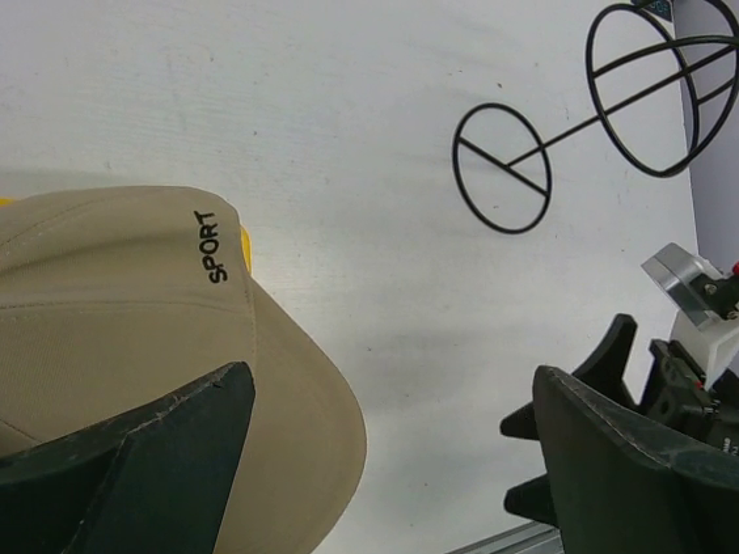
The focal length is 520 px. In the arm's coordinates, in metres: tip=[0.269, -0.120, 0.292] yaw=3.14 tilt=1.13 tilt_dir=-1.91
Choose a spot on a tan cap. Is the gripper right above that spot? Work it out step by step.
Tan cap: pixel (129, 294)
Spot straight below the gripper: (188, 386)
Error right in the image ≈ -0.055 m
Error up in the image ≈ 0.044 m
Image right, in the arm's axes = (cos(yaw), sin(yaw)) = (cos(3.14), sin(3.14)) = (-1.000, 0.002)
Image up, in the arm's axes = (-sin(yaw), cos(yaw)) = (-0.002, -1.000)
Move = error right × image right + error up × image up = -0.055 × (-1.000, 0.002) + 0.044 × (-0.002, -1.000) = (0.055, -0.044) m
Target = tip + move = (0.269, -0.120) + (0.055, -0.044) = (0.324, -0.164) m
Distance to move = √(0.055² + (-0.044)²) = 0.070 m
Lined up (within 0.02 m)? 0.070 ≥ 0.02, so no
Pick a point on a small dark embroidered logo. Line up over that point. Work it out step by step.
Small dark embroidered logo: pixel (207, 235)
Spot straight below the gripper: (188, 386)
Error right in the image ≈ -0.018 m, after correcting for the viewing angle (in raw pixels, the point is right of the landing spot)
Error up in the image ≈ 0.082 m
Image right, in the arm's axes = (cos(yaw), sin(yaw)) = (cos(3.14), sin(3.14)) = (-1.000, 0.002)
Image up, in the arm's axes = (-sin(yaw), cos(yaw)) = (-0.002, -1.000)
Move = error right × image right + error up × image up = -0.018 × (-1.000, 0.002) + 0.082 × (-0.002, -1.000) = (0.018, -0.082) m
Target = tip + move = (0.269, -0.120) + (0.018, -0.082) = (0.287, -0.202) m
Distance to move = √(0.018² + (-0.082)²) = 0.084 m
Lined up before moving (within 0.02 m)? 0.084 ≥ 0.02, so no
